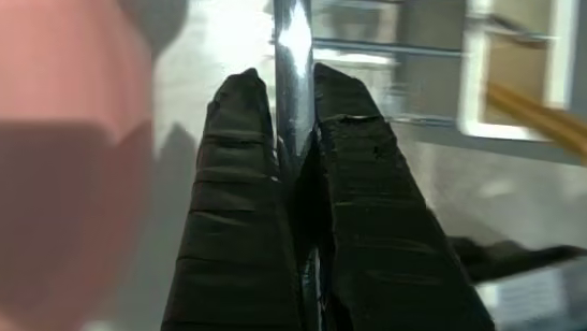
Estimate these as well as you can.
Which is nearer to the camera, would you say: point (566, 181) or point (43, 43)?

point (43, 43)

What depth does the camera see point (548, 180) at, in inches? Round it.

45 inches

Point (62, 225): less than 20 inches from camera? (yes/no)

yes

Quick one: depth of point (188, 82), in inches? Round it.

8 inches

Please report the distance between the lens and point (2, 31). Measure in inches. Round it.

8 inches

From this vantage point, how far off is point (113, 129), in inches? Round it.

8 inches

